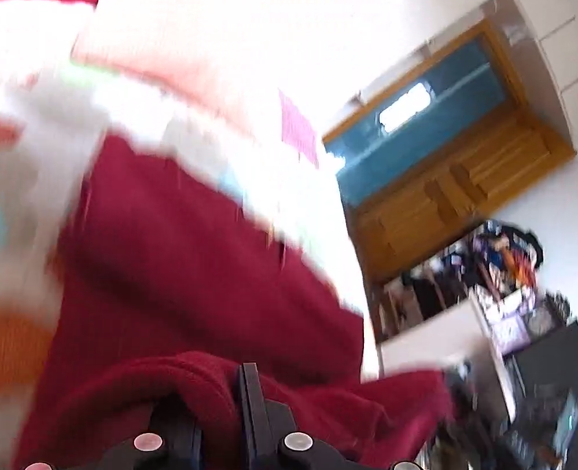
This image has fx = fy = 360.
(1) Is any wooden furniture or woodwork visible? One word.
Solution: Yes
(2) Please compare the spot at (278, 271) and the point seen at (454, 183) and say which is nearer to the camera.
Solution: spot at (278, 271)
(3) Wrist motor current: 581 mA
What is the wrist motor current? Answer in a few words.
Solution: 581 mA
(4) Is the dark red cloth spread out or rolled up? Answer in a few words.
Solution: Mostly spread out
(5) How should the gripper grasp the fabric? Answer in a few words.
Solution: Pinch an edge and lift gently
